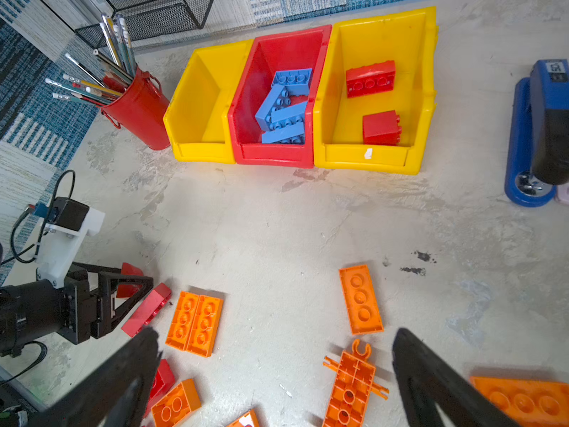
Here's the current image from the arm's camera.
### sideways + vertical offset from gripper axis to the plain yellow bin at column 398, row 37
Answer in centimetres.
right: 16.3 / up: 13.4

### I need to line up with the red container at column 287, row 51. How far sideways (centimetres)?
right: 2.4

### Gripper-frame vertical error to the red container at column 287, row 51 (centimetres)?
up: 12.6

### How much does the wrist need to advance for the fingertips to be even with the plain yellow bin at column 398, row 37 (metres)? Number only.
0.305

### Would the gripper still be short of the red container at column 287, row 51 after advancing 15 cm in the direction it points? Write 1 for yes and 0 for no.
1

